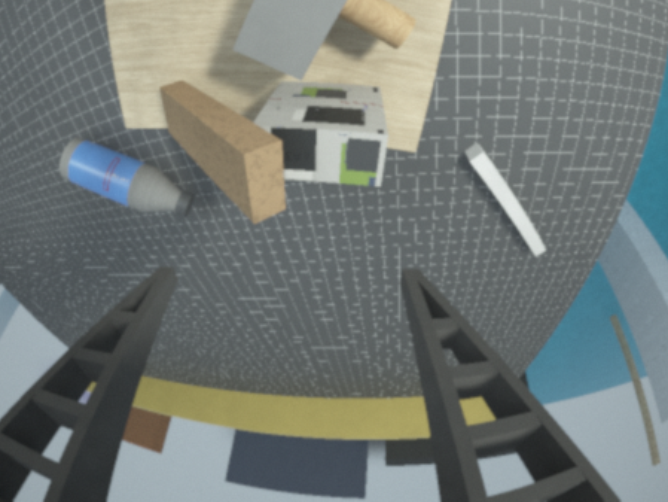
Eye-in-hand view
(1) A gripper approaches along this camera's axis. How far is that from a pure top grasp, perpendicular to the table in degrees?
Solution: About 47°.
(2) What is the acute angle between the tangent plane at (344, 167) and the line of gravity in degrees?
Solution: About 90°.
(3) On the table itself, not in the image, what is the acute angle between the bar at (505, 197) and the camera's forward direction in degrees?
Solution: About 50°.
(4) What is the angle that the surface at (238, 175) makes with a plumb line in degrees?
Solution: About 45°.
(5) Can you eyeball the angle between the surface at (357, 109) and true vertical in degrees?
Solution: About 0°.
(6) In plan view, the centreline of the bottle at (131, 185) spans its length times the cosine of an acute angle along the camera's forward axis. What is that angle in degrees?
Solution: About 69°.
